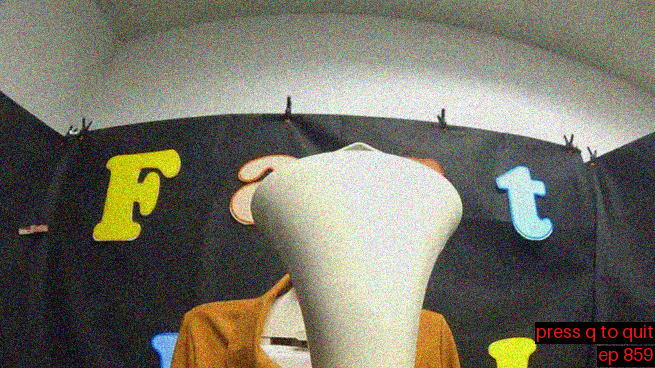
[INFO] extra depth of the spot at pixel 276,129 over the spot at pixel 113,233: 237 mm
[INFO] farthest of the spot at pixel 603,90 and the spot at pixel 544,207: the spot at pixel 603,90
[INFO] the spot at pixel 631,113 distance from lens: 1414 mm
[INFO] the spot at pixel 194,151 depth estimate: 978 mm
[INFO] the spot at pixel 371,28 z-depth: 1441 mm
